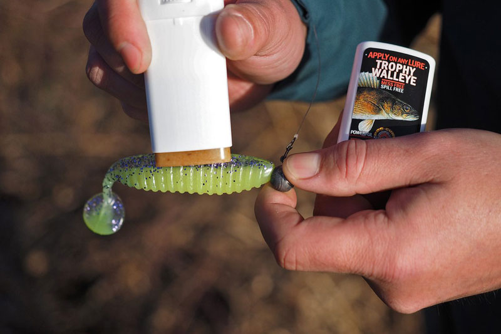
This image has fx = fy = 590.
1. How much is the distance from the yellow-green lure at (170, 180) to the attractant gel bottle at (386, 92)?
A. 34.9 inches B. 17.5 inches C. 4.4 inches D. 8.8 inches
C
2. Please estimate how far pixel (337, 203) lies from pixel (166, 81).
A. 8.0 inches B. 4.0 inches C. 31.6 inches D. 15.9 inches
B
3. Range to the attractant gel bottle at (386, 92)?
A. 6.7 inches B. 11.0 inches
B
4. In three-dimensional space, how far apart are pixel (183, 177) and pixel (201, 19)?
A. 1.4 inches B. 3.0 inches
B
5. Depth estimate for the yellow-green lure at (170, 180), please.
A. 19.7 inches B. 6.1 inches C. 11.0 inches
C
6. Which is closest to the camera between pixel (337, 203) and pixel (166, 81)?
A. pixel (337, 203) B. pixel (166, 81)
B
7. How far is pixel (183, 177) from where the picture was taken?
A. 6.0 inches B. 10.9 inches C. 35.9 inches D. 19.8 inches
B
